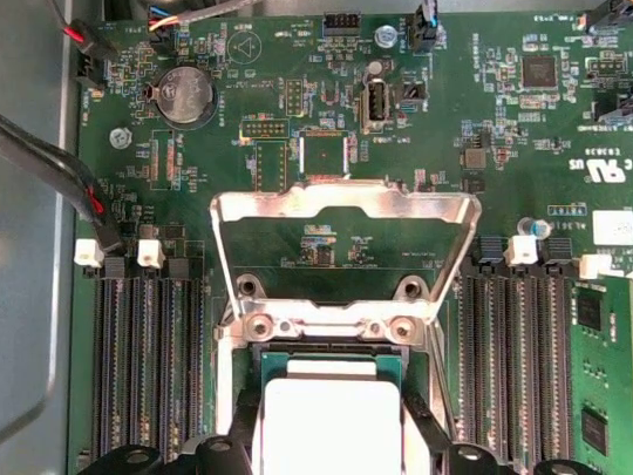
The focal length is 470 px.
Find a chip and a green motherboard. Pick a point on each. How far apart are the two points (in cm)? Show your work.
Chip: pixel (540, 70), depth ≈ 15.9 cm
Green motherboard: pixel (503, 116), depth ≈ 15.9 cm
Gap across the image ≈ 2.1 cm
Depth gap = 15.9 − 15.9 = 0.0 cm
Straight-line distance = √(gap across the image² + depth gap²) = √(2.1² + 0.0²) = 2.1 cm
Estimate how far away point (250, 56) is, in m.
0.167
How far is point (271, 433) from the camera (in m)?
0.146
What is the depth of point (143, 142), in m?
0.167
